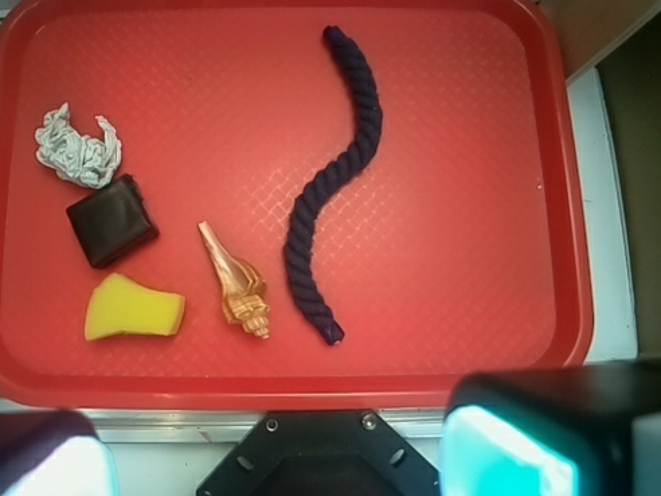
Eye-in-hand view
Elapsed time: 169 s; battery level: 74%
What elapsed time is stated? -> 169 s
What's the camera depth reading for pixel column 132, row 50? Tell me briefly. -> It's about 30.2 cm away.
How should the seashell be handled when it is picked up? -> Gently, to avoid chipping it.
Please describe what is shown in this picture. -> A red tray holds a dark twisted rope, a spiral seashell, a yellow sponge, a black block-like object and a bundle of pale cord, with parts of a gripper visible at the bottom edge.
